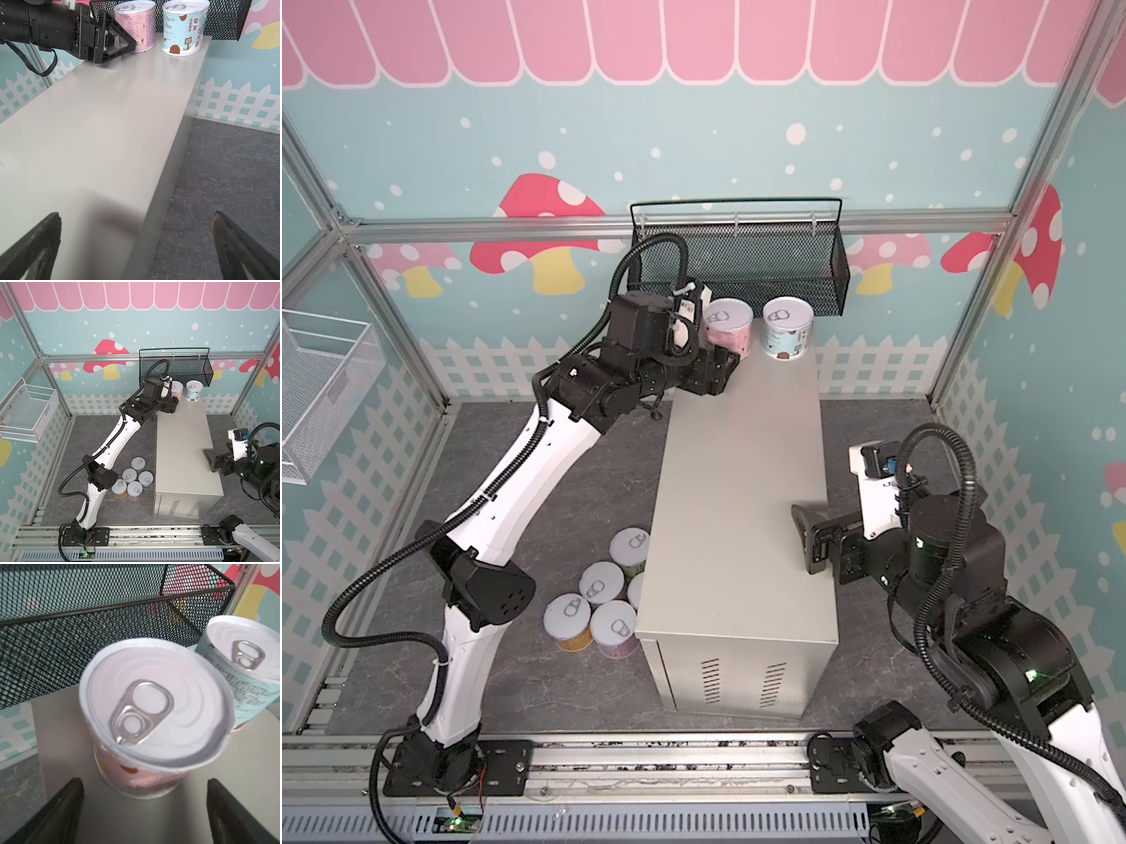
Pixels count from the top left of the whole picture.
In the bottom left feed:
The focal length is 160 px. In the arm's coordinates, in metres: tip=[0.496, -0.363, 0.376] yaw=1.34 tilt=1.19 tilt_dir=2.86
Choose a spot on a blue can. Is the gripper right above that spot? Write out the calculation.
Blue can: pixel (256, 661)
Where the gripper would land: (141, 789)
Offset right in the image ≈ 0.071 m
Offset up in the image ≈ 0.063 m
Image right, in the arm's axes = (cos(yaw), sin(yaw)) = (cos(1.34), sin(1.34)) = (0.229, 0.973)
Image up, in the arm's axes = (-sin(yaw), cos(yaw)) = (-0.973, 0.229)
Move = offset right · image right + offset up · image up = 0.071 · (0.229, 0.973) + 0.063 · (-0.973, 0.229) = (-0.045, 0.084) m
Goal = tip + move = (0.496, -0.363) + (-0.045, 0.084) = (0.451, -0.279) m
Distance to move = √((-0.045)² + 0.084²) = 0.095 m
Lined up (within 0.02 m)? 0.095 ≥ 0.02, so no
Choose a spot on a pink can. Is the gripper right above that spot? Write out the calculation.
Pink can: pixel (155, 709)
Where the gripper would land: (141, 789)
Offset right in the image ≈ 0.000 m
Offset up in the image ≈ 0.019 m
Image right, in the arm's axes = (cos(yaw), sin(yaw)) = (cos(1.34), sin(1.34)) = (0.229, 0.973)
Image up, in the arm's axes = (-sin(yaw), cos(yaw)) = (-0.973, 0.229)
Move = offset right · image right + offset up · image up = 0.000 · (0.229, 0.973) + 0.019 · (-0.973, 0.229) = (-0.018, 0.004) m
Goal = tip + move = (0.496, -0.363) + (-0.018, 0.004) = (0.478, -0.359) m
Distance to move = √((-0.018)² + 0.004²) = 0.018 m
Lined up (within 0.02 m)? 0.018 < 0.02, so yes
